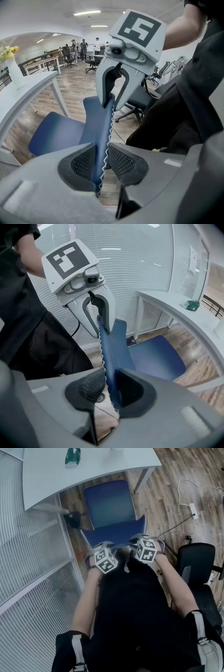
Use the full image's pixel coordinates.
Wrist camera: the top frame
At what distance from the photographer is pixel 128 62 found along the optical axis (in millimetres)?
108

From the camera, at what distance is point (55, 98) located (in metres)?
1.124

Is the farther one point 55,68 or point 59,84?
point 55,68

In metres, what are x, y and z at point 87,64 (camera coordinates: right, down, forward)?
(-1.331, -2.779, 3.110)

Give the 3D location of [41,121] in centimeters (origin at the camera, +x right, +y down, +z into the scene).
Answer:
(-120.0, 17.0, 74.6)

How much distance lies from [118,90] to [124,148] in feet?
5.453

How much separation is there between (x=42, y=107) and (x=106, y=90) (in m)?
1.614

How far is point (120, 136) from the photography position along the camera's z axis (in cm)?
89.7

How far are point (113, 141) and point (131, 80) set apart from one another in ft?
2.812

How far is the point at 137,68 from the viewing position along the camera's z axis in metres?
0.107

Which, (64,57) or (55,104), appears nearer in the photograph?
(55,104)

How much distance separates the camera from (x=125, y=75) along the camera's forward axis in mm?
126

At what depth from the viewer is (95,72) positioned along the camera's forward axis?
231.0cm

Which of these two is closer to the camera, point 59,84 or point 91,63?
point 59,84

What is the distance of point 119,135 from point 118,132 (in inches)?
1.79

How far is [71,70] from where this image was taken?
2311 millimetres

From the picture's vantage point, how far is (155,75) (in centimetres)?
217.7
